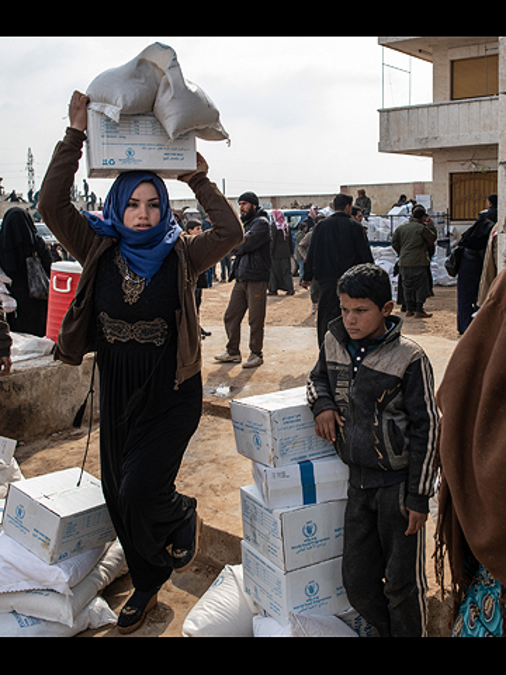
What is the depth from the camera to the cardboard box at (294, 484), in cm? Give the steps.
Opposite edges: (254, 481), (348, 473)
Real span across the view ≈ 35.8 cm
Span in the image = sqrt((348 - 254)^2 + (481 - 473)^2) = 94 px
Focal length ≈ 640 px
Depth = focal length * real span / span in the image = 640 * 35.8 / 94 = 243.7 cm
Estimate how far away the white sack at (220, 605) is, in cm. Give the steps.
Opposite edges: (188, 612), (259, 612)
Real span across the view ≈ 28.9 cm
Span in the image = 259 - 188 = 71 px
Depth = focal length * real span / span in the image = 640 * 28.9 / 71 = 260.5 cm
